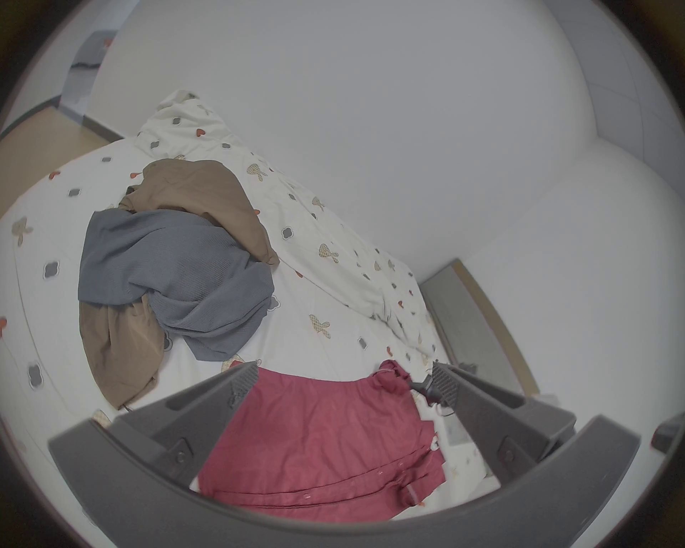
Query: the depth at the spot at x=263, y=239? (in millimetres) A rough figure will do.
Result: I'd estimate 357 mm.
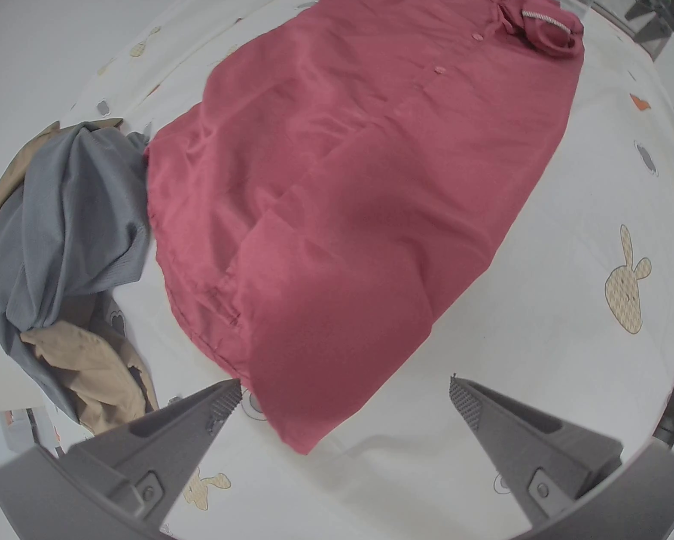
Query: the depth at the spot at x=432, y=126? (in millimetres) A rough figure will do.
Result: I'd estimate 136 mm.
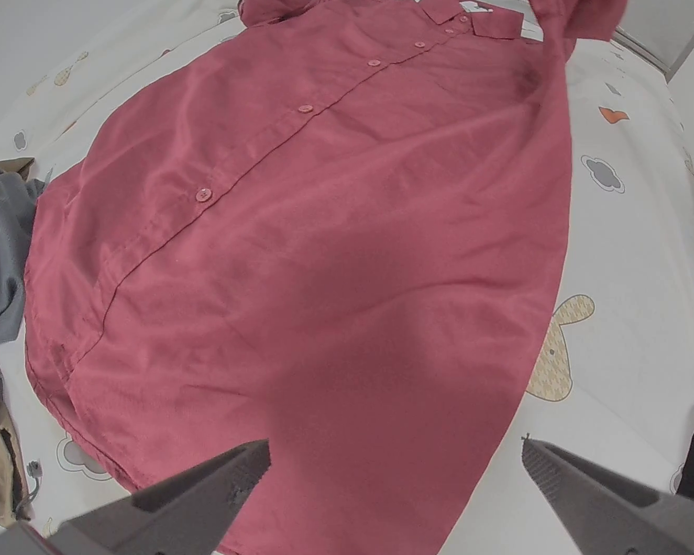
Query: the depth at the spot at x=634, y=259? (in millimetres) A rough figure will do.
Result: I'd estimate 138 mm.
